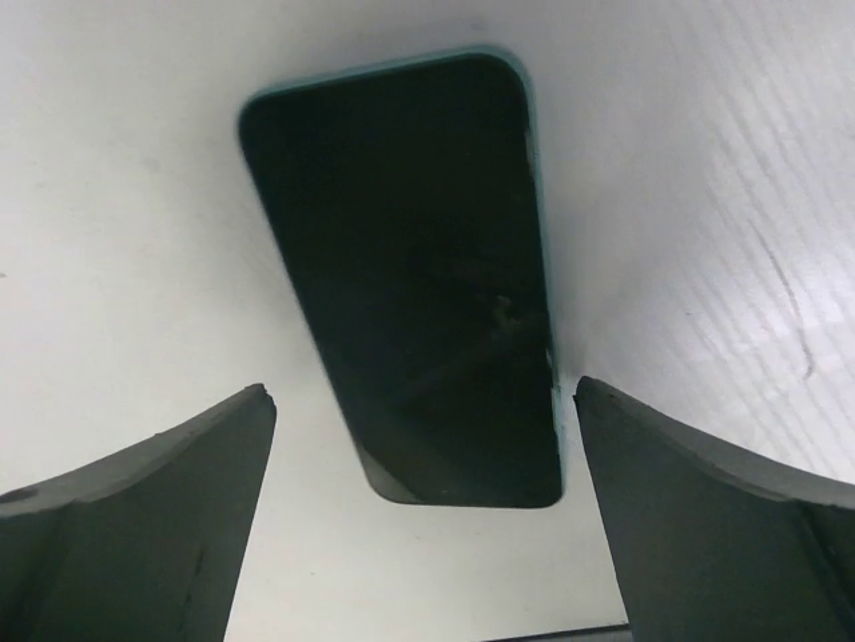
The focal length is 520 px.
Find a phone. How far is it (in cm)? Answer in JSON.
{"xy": [406, 281], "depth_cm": 13.7}
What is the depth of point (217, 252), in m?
0.152
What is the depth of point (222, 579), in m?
0.112
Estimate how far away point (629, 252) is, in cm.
12.4
